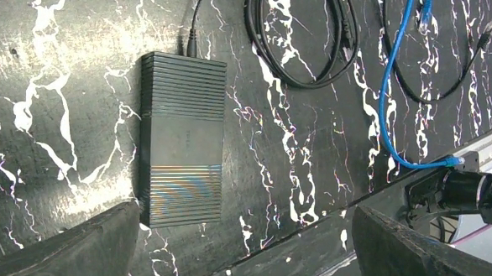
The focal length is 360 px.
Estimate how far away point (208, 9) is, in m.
0.326
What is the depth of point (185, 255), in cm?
33.9
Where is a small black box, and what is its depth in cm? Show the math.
Position in the image: (183, 80)
Endpoints: (177, 224), (184, 56)
Span in pixels = sqrt((184 - 177)^2 + (224 - 56)^2) = 168 px
Actual span: about 13.7 cm
Distance = focal length * actual span / span in pixels = 360 * 13.7 / 168 = 29.4 cm
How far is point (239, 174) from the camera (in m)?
0.362
